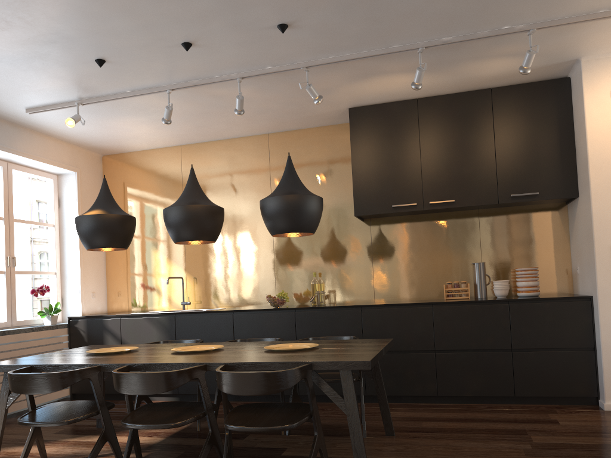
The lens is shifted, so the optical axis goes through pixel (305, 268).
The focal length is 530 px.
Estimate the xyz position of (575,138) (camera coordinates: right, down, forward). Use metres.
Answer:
(2.32, -1.12, 4.53)

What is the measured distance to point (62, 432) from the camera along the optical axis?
13.9ft

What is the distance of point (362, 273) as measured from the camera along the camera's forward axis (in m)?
5.49

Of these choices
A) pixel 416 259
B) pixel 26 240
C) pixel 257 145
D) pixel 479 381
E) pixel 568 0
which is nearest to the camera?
pixel 568 0

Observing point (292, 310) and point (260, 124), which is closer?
point (292, 310)

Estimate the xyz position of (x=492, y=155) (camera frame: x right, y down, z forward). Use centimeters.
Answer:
(168, -102, 473)

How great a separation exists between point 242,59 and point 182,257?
2.73 meters

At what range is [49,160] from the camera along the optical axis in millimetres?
5516

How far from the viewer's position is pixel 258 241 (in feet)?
19.1

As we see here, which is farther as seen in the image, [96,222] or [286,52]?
[286,52]

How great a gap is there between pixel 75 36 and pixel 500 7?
2.75 m

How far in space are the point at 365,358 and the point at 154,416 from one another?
47.6 inches

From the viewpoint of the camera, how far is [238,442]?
3.73 m

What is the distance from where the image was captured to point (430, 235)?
5.32 m

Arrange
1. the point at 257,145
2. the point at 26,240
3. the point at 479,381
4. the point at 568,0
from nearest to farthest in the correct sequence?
the point at 568,0
the point at 479,381
the point at 257,145
the point at 26,240

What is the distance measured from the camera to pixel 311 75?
14.1 ft

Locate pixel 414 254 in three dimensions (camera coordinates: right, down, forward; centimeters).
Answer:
(111, -15, 536)

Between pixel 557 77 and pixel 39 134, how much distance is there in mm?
4995

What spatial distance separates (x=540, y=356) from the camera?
4.37 m

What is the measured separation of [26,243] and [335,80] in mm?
19837

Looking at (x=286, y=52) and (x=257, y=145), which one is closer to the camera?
(x=286, y=52)

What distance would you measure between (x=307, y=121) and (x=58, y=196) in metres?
2.95

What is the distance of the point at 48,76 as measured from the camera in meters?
4.05
